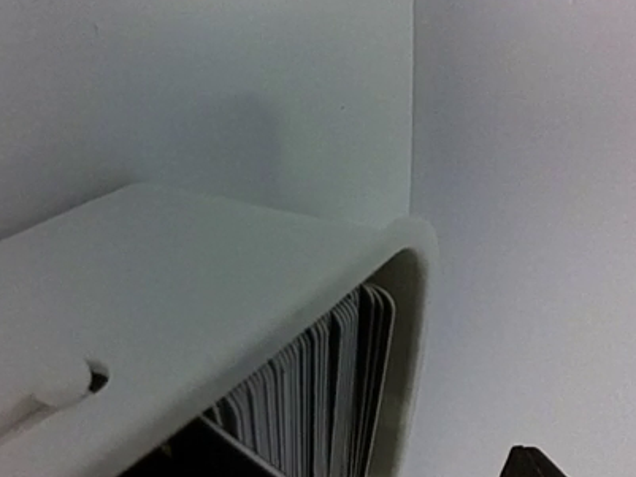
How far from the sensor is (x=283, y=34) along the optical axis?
13.5 cm

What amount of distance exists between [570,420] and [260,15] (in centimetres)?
26.8

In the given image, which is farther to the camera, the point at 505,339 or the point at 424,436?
the point at 424,436

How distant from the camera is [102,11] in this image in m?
0.091

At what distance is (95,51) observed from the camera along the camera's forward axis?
3.65 inches

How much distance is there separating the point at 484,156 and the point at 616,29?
8.2cm

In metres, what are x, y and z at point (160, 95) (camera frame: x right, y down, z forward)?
(-0.033, -0.030, 0.109)

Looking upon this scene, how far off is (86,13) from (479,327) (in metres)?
0.250

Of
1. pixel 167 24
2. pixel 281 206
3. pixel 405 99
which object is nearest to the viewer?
pixel 167 24

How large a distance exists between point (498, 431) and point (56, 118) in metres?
0.309

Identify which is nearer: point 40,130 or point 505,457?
point 40,130

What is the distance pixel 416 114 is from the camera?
0.729ft

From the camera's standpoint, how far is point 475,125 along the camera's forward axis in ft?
0.745

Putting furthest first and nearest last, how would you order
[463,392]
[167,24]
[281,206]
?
[463,392] → [281,206] → [167,24]

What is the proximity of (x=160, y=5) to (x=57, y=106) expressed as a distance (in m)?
0.031

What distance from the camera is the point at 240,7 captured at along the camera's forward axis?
4.69 inches

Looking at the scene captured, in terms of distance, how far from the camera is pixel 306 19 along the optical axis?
0.141 meters

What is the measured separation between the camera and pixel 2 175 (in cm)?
8.5

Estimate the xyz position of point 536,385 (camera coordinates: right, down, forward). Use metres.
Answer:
(0.121, 0.082, 0.278)

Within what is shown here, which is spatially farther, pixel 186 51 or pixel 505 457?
pixel 505 457

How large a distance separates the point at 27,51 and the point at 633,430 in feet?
1.018

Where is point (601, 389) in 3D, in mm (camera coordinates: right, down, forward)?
(148, 79, 252)

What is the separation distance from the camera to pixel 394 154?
0.207 metres
